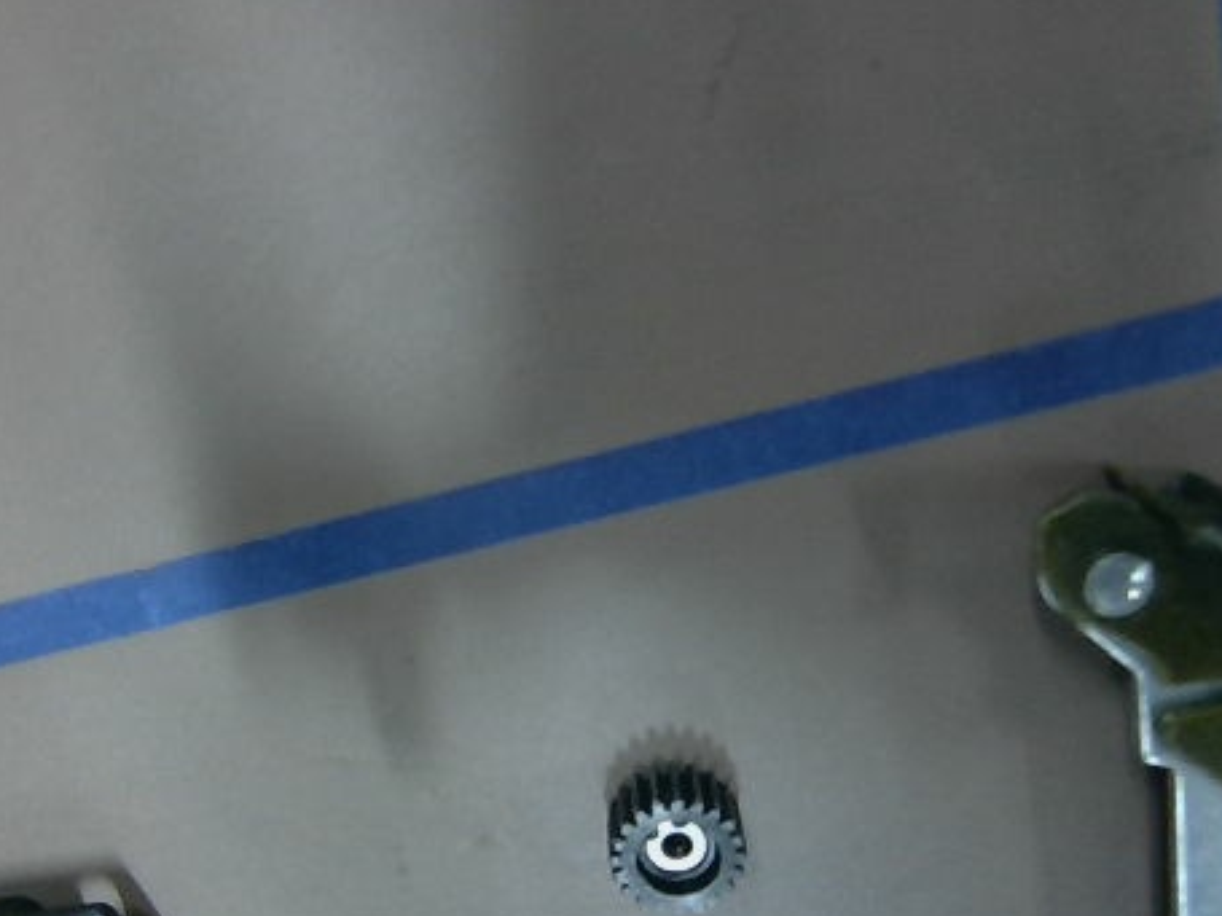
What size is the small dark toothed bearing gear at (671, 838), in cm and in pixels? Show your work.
True span ≈ 2.1 cm
Edges: (611, 838), (742, 838)
Apparent span = 742 − 611 = 131 px
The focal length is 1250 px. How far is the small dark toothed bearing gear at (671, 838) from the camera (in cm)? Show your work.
Distance = focal length × true span / apparent span = 1250 × 2.1 / 131 = 20.0 cm
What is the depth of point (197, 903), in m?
0.20
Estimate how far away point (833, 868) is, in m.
0.20
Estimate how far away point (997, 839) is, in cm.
20.0
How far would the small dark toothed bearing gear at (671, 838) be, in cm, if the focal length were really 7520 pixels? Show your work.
Distance = focal length × true span / apparent span = 7520 × 2.1 / 131 = 120.5 cm
